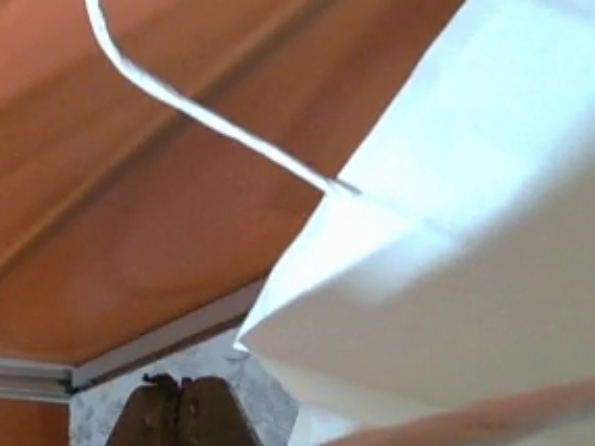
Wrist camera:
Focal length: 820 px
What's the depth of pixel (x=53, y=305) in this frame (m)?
0.766 m

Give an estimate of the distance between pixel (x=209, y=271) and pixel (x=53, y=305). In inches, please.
6.5 in

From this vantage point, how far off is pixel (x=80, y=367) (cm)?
94.1 cm

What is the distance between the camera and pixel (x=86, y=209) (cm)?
57.7 cm

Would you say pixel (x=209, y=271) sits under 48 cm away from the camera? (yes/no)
no

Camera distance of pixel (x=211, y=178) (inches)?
21.8 in

